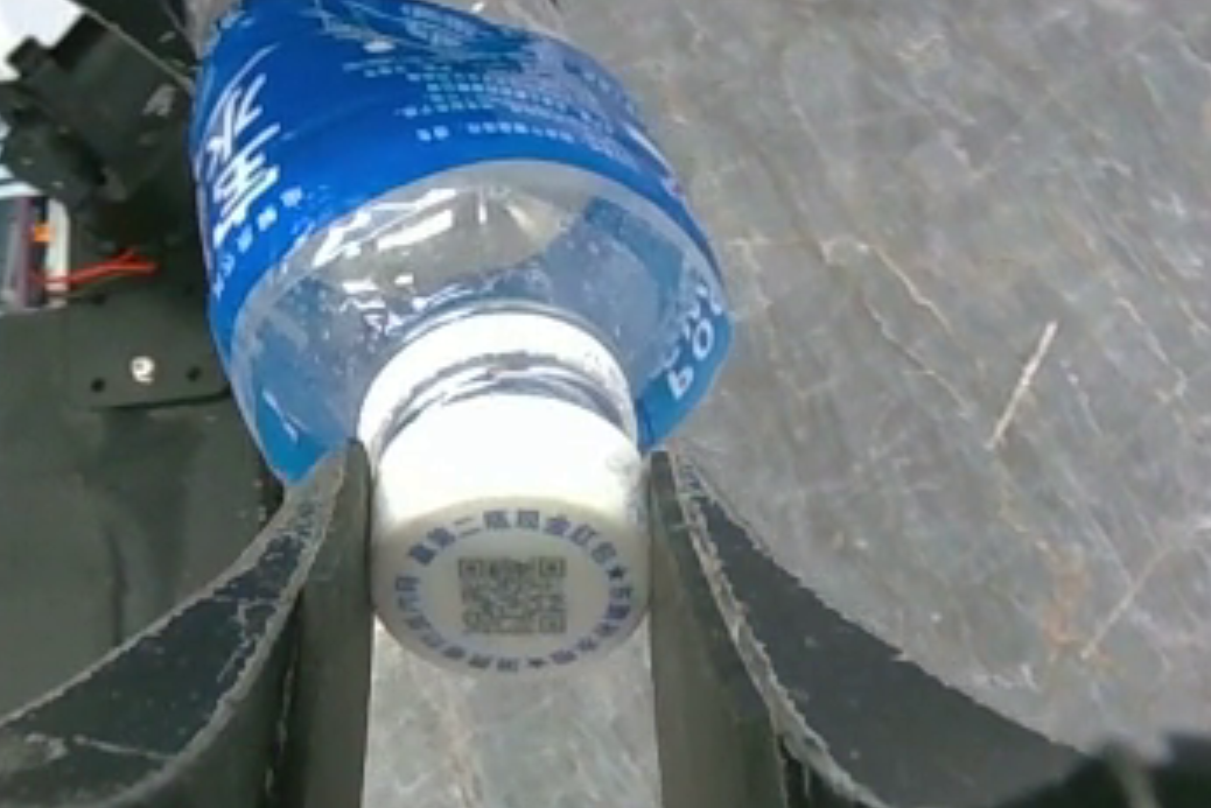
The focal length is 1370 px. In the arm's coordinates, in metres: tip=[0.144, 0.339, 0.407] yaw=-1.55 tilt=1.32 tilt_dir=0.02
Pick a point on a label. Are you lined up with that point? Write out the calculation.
Label: at (341, 96)
Where the gripper would land if it went straight down: (515, 491)
Gap right in the image ≈ -0.020 m
Gap up in the image ≈ 0.047 m
Image right, in the arm's axes = (cos(yaw), sin(yaw)) = (cos(-1.55), sin(-1.55)) = (0.021, -1.000)
Image up, in the arm's axes = (-sin(yaw), cos(yaw)) = (1.000, 0.021)
Move = gap right · image right + gap up · image up = -0.020 · (0.021, -1.000) + 0.047 · (1.000, 0.021) = (0.047, 0.021) m
New position = tip + move = (0.144, 0.339) + (0.047, 0.021) = (0.191, 0.360) m
Distance to move = √(0.047² + 0.021²) = 0.051 m
Lined up (within 0.02 m)? 0.051 ≥ 0.02, so no
